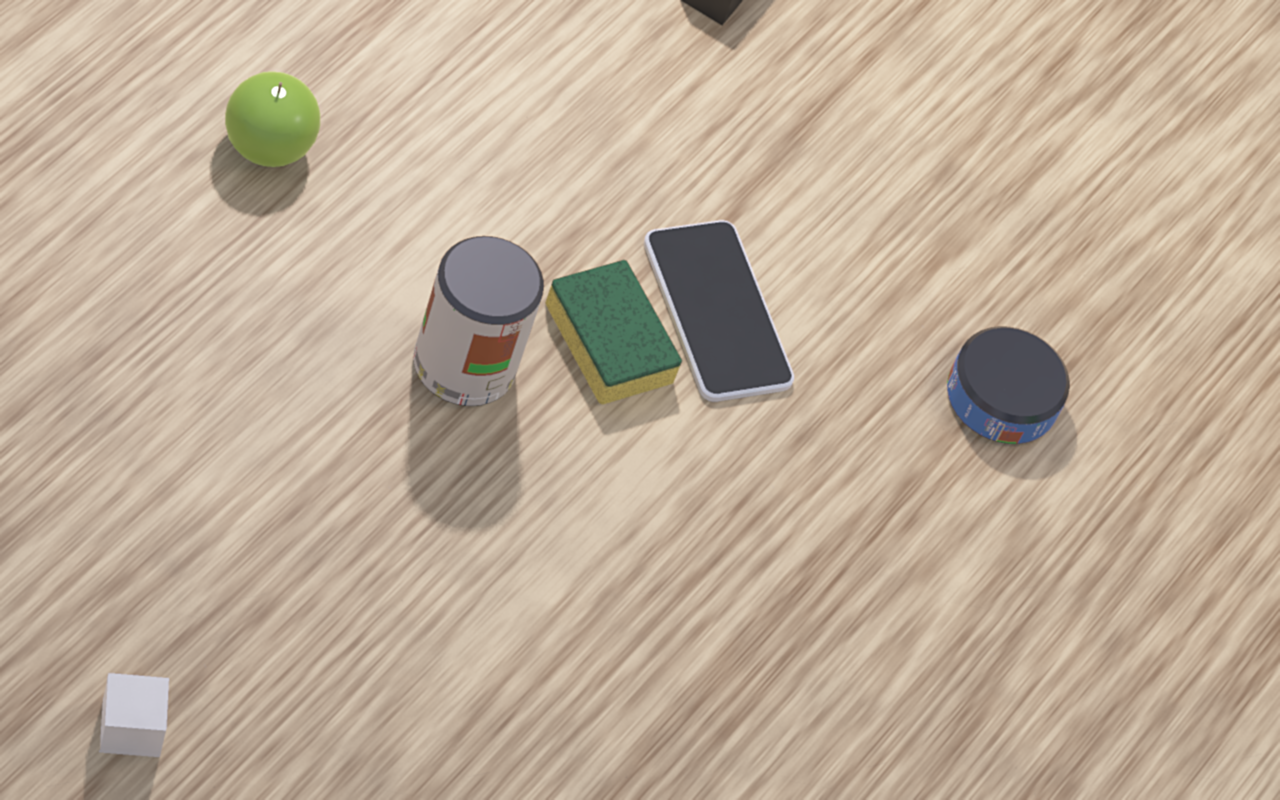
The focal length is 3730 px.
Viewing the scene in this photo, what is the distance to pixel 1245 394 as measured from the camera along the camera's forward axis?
277.7 cm

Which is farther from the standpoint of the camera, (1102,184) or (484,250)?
(1102,184)

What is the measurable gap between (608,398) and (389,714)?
30.5 centimetres

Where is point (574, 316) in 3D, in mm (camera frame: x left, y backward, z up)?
(46, -2647, 59)

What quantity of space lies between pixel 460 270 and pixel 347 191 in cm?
18.9

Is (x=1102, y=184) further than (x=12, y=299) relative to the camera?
Yes

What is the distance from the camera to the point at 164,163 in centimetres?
268.0

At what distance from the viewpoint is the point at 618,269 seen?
2678 mm

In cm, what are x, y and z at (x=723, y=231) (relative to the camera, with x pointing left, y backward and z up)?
(-6.1, -274.5, 12.4)

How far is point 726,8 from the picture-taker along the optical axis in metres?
2.849

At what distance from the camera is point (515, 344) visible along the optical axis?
2568 mm

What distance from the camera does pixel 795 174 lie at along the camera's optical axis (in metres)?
2.800

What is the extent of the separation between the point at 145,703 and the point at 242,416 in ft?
0.855

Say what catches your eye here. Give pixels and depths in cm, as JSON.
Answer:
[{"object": "block", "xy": [134, 715], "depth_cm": 238.9}, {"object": "sponge", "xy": [613, 331], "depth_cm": 264.7}]

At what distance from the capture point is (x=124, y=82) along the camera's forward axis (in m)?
2.713

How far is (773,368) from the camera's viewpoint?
268.6 centimetres

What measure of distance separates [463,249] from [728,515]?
266mm
